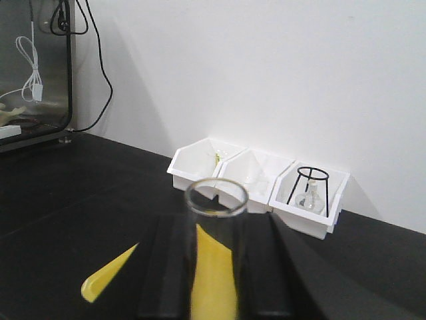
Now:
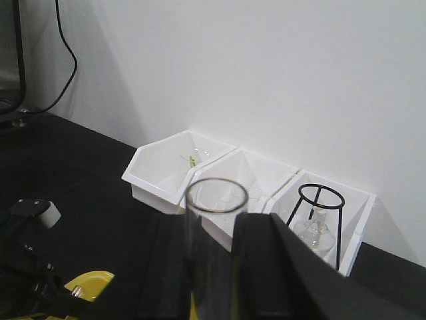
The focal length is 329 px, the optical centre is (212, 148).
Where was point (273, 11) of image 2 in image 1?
[271, 50]
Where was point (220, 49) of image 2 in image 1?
[232, 77]
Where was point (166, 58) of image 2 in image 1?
[190, 84]
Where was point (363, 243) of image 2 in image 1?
[343, 210]
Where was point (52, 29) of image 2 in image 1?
[91, 65]
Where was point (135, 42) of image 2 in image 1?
[164, 73]
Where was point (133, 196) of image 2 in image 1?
[174, 186]
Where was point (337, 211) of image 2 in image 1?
[324, 181]
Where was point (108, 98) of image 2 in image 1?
[139, 117]
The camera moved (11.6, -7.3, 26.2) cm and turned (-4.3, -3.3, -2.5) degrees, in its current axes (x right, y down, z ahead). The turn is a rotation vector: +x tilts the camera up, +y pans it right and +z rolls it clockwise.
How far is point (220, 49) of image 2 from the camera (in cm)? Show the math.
In image 1: (232, 77)
Lens distortion: small
With the camera's turn undone = (232, 77) rotated by (4.3, 3.3, 2.5) degrees = (255, 52)
Disparity in x = 255 - 220 = 35 px
Pixels from centre = 255 - 212 = 43 px
Depth = (focal length * move right - pixels from centre * move ahead) / disparity = (329 * 11.6 - 43 * 26.2) / 35 = (3816.4 - 1126.6) / 35 = 2689.8 / 35 = 76.9 cm
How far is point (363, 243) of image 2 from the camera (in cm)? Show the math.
In image 1: (343, 210)
Lens distortion: small
With the camera's turn undone = (343, 210) rotated by (4.3, 3.3, 2.5) degrees = (361, 192)
Disparity in y = 192 - 243 = -51 px
Pixels from centre = 192 - 148 = 44 px
Depth = (focal length * move down - pixels from centre * move ahead) / disparity = (329 * (-7.3) - 44 * 26.2) / (-51) = (-2401.7 - 1152.8) / (-51) = -3554.5 / (-51) = 69.7 cm
